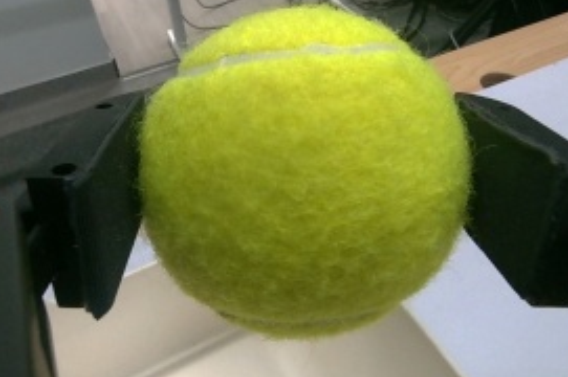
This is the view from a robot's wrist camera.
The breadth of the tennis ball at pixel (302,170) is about 0.067 m.
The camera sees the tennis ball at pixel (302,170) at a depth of 0.079 m.
